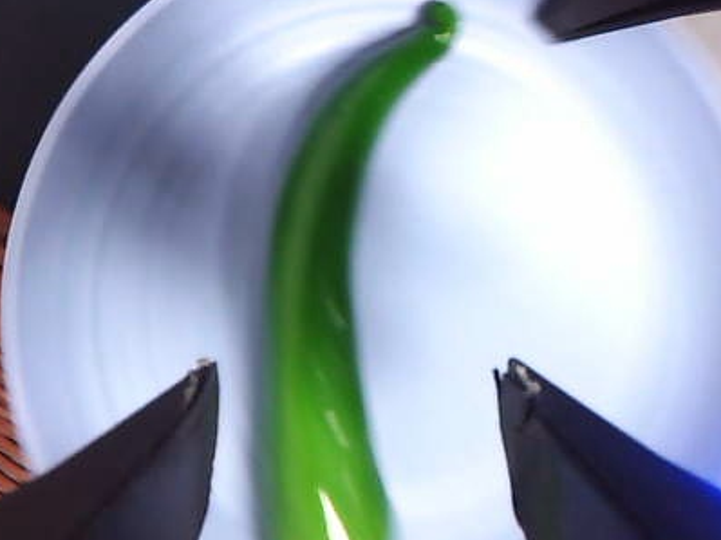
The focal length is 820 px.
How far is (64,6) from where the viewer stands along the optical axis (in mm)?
288

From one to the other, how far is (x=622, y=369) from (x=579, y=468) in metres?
0.206

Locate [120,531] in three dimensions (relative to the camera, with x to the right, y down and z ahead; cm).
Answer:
(-2.6, 2.8, 9.0)

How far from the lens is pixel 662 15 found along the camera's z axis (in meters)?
0.199

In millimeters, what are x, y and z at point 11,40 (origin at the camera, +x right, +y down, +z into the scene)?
(-122, -81, 285)

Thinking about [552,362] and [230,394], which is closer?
[230,394]

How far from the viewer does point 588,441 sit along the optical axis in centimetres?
10.2

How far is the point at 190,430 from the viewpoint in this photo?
0.111m

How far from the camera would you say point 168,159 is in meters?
0.261

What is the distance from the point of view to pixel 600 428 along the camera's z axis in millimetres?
106

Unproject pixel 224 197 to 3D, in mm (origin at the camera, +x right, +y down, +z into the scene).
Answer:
(-44, -23, 264)

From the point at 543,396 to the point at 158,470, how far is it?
5.3 cm

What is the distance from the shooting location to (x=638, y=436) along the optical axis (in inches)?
11.26

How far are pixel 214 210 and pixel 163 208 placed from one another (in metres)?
0.016

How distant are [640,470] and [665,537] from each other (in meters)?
0.014

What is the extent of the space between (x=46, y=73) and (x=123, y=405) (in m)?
0.121

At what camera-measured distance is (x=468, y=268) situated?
27.4cm

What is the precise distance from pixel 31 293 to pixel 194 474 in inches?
5.51

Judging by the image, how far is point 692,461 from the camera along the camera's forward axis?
287 millimetres
